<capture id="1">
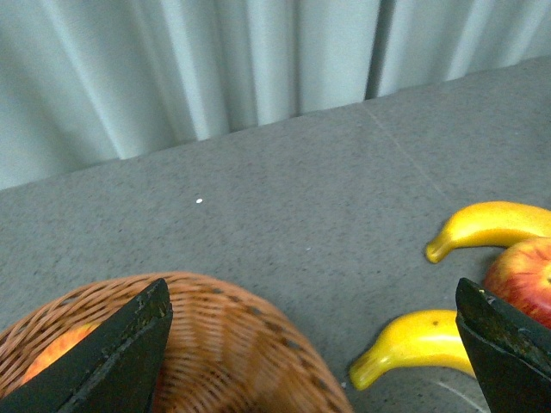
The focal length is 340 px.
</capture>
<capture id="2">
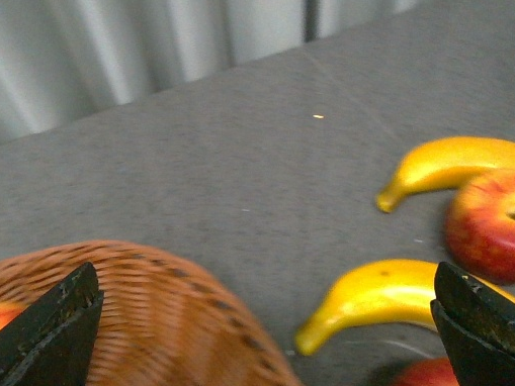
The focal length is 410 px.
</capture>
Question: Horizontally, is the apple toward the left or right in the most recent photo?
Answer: right

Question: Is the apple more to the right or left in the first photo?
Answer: left

